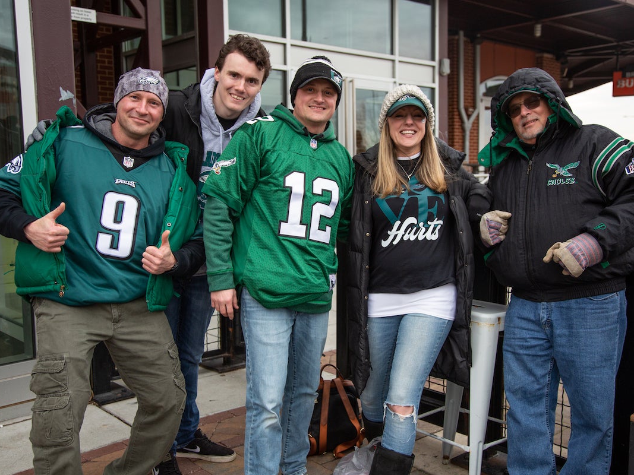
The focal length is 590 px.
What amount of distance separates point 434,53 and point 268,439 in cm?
896

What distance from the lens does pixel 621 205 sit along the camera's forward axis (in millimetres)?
2230

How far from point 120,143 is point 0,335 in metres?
2.23

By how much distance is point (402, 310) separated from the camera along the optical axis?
8.69 ft

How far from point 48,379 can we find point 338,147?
5.04ft

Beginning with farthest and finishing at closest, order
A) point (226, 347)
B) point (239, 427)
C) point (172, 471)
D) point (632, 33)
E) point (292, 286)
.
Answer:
point (632, 33) → point (226, 347) → point (239, 427) → point (172, 471) → point (292, 286)

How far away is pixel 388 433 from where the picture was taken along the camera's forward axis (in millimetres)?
2617

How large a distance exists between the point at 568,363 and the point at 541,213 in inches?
24.9

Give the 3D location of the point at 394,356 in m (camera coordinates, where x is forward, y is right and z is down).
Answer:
(2.71, 0.35, 0.55)

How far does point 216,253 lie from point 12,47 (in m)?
2.43

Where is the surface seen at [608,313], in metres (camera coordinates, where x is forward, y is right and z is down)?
(2.37, 1.18, 0.31)

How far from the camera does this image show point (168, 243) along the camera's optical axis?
254 centimetres

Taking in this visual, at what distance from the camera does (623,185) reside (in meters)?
2.26

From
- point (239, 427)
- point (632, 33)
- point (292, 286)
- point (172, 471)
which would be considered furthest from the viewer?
point (632, 33)

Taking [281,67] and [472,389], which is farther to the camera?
[281,67]

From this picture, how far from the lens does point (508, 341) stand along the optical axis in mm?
2626

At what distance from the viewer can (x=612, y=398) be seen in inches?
94.8

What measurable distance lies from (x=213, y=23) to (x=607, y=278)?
5.62 metres

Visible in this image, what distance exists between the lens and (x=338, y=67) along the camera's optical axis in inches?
350

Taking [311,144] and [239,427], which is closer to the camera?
[311,144]

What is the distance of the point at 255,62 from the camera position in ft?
9.10

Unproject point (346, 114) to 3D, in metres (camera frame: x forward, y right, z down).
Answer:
(9.04, 0.45, -1.88)
